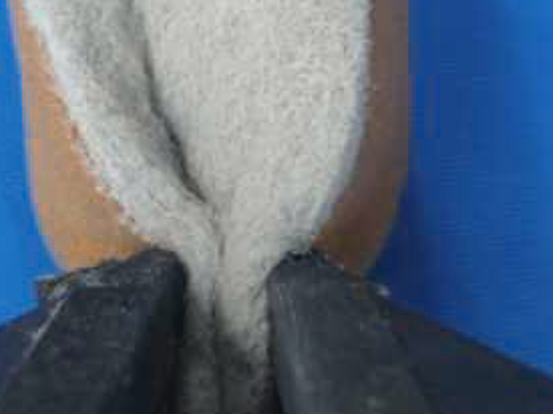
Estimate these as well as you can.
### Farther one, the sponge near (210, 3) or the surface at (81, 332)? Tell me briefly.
That would be the sponge near (210, 3).

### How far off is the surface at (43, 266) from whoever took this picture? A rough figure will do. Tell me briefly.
I'd say 19 centimeters.

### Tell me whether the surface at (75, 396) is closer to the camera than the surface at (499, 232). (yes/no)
Yes.

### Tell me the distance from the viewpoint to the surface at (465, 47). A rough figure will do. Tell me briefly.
Roughly 21 centimeters.

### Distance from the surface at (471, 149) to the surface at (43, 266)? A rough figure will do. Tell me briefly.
That's roughly 7 centimeters.

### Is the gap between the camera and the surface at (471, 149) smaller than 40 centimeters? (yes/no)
Yes.

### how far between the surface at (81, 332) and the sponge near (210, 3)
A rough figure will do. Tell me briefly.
I'd say 6 centimeters.

